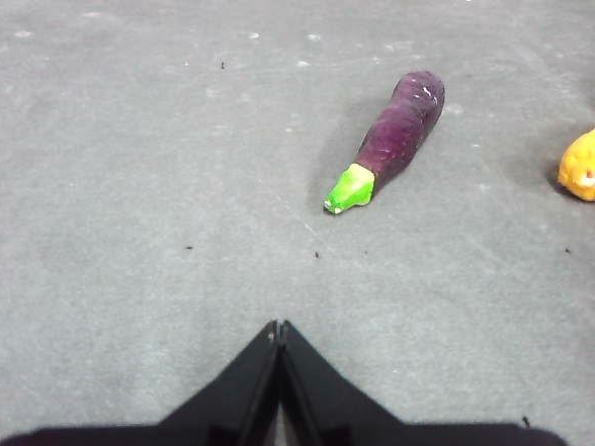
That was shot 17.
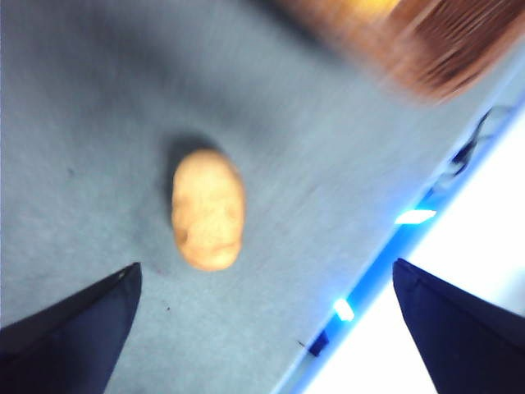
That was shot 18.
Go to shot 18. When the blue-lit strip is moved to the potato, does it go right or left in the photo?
left
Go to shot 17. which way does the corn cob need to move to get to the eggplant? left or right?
left
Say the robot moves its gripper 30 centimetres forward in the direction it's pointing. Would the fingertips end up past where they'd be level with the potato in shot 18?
Yes.
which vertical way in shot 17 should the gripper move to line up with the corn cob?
up
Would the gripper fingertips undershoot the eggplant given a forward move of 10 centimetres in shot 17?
Yes.
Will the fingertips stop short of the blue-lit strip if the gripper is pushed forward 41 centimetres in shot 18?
No.
